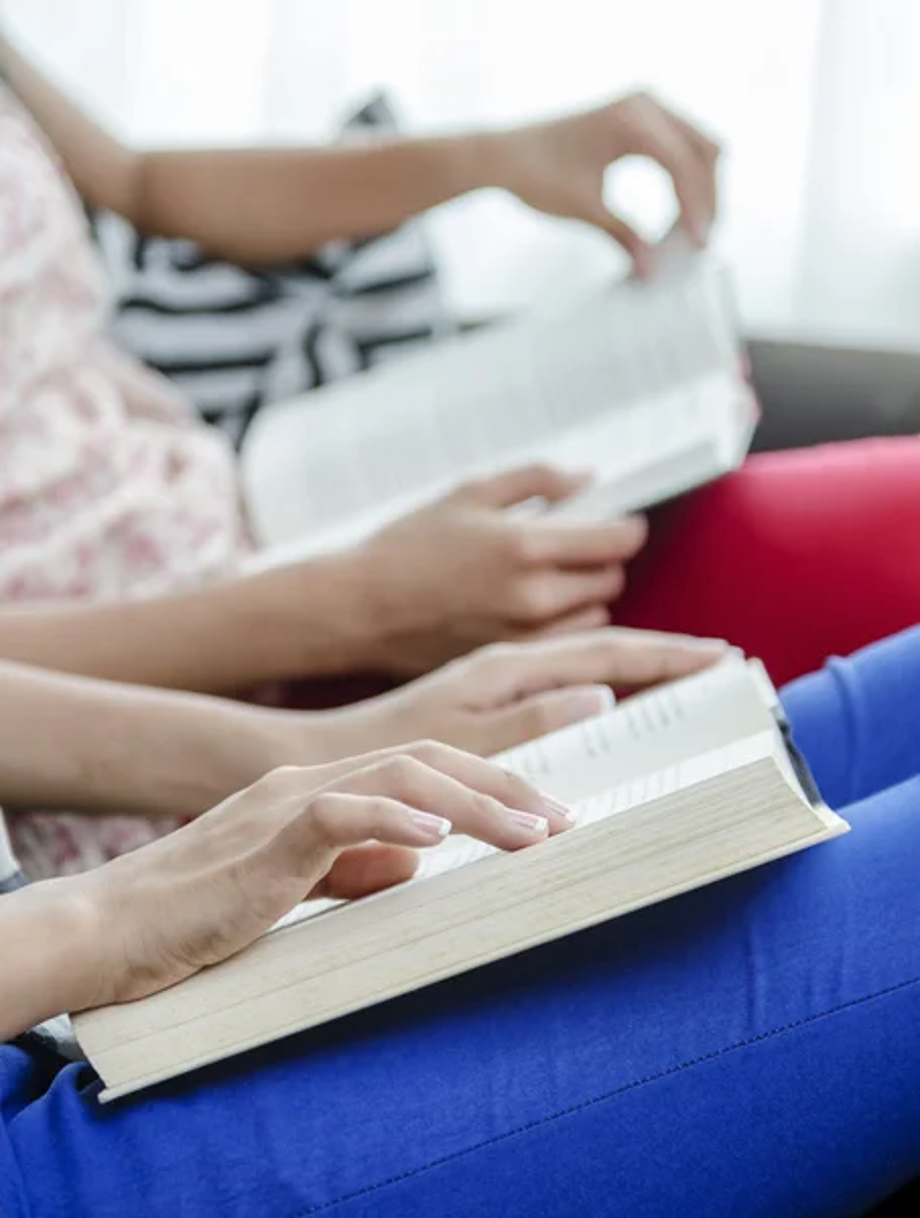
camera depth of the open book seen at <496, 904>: 0.620 meters
